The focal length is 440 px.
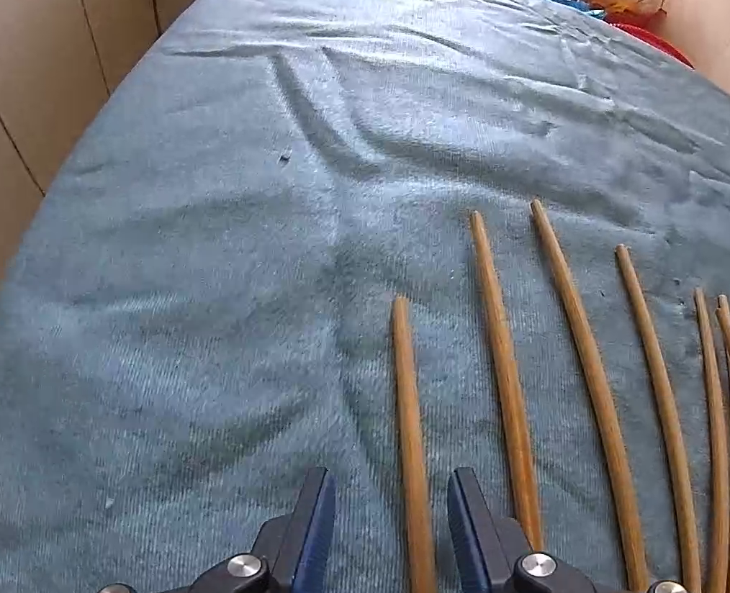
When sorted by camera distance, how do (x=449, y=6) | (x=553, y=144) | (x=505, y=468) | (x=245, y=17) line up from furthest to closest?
(x=449, y=6) > (x=245, y=17) > (x=553, y=144) > (x=505, y=468)

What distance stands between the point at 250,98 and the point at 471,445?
18.7cm

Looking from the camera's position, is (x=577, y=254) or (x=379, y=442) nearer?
(x=379, y=442)

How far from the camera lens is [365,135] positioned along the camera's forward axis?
19.5 cm

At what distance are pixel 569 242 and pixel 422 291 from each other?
7.6 cm

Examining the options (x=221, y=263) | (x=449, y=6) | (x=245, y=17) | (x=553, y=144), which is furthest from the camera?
(x=449, y=6)

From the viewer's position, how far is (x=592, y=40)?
1.030ft

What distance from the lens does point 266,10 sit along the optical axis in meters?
0.26

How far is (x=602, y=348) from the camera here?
15.7 cm

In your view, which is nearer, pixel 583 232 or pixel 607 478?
pixel 607 478

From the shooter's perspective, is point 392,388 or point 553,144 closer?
point 392,388

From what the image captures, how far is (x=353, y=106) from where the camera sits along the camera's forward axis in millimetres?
206

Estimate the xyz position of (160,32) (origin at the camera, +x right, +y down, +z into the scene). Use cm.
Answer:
(-69.6, -92.8, 119.9)

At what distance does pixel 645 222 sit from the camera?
19.8 centimetres

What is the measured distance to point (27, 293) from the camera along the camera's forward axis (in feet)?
0.45

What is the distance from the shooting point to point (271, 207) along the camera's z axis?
0.17 meters

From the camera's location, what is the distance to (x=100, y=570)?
0.320ft

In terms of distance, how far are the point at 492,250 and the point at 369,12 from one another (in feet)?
0.70

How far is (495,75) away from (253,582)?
0.905 feet

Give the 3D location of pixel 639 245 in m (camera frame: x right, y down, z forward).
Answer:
(0.134, -0.030, 0.188)

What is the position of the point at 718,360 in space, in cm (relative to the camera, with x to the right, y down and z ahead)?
(17.1, 2.4, 16.4)

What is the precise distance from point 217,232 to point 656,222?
21.4 cm

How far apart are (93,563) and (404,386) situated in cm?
11.6
